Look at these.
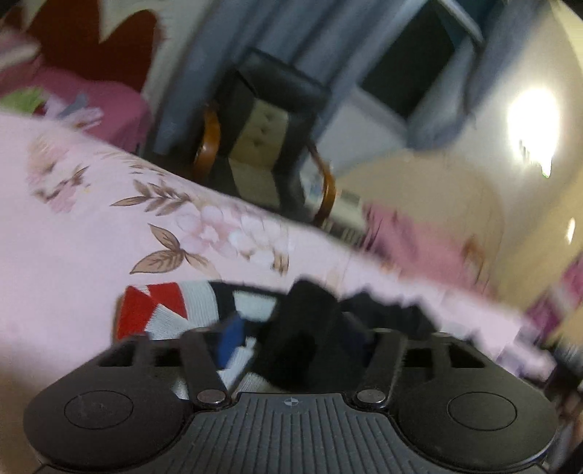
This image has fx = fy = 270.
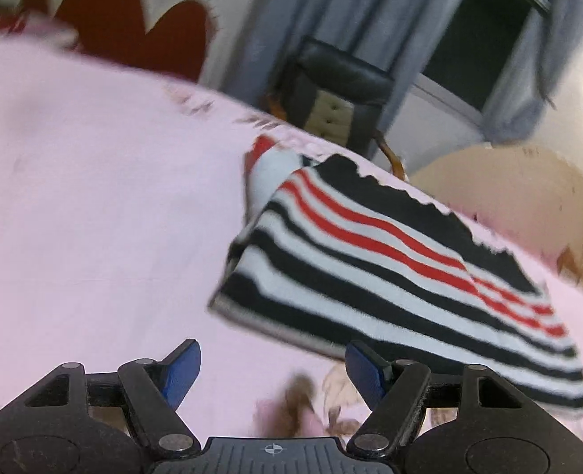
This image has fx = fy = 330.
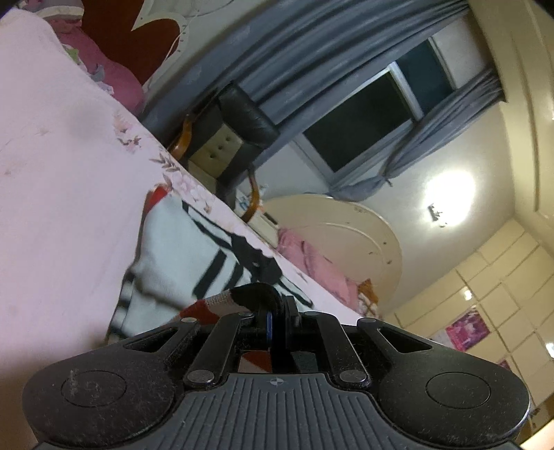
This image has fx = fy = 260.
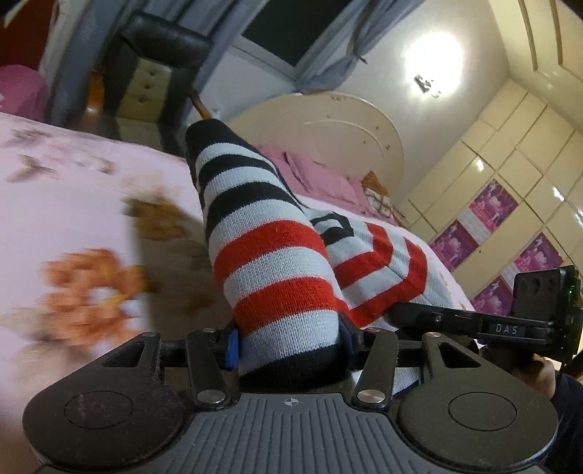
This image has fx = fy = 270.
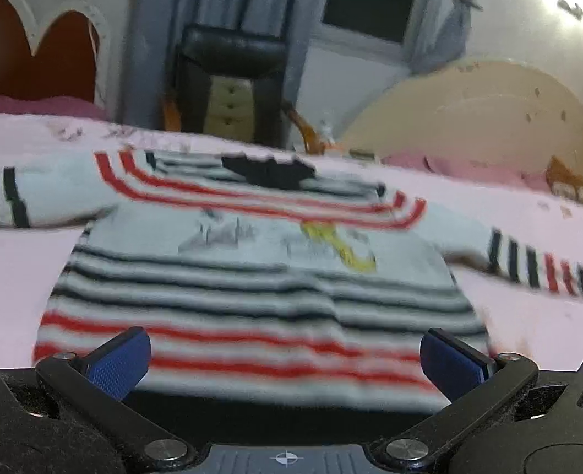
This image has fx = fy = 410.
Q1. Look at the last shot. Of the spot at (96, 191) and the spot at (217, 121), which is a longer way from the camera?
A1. the spot at (217, 121)

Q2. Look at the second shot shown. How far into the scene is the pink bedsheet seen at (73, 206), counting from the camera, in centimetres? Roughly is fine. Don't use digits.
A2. twenty-one centimetres

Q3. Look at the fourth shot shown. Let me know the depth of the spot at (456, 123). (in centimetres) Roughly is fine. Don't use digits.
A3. two hundred twenty centimetres

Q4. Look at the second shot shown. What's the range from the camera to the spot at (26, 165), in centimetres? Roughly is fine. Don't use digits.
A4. twenty-one centimetres

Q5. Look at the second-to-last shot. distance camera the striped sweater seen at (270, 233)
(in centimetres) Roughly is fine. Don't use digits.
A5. fourteen centimetres

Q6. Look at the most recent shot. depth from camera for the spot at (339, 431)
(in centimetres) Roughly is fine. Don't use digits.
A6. twenty-nine centimetres

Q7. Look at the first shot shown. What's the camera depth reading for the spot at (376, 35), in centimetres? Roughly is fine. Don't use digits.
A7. ninety-four centimetres

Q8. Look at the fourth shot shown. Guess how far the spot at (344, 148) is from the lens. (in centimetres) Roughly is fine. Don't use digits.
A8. one hundred ninety-six centimetres

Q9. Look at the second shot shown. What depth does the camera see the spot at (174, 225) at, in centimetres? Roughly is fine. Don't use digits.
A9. twenty-four centimetres

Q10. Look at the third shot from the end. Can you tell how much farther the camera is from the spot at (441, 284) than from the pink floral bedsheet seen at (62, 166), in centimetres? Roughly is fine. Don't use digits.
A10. two hundred forty-three centimetres

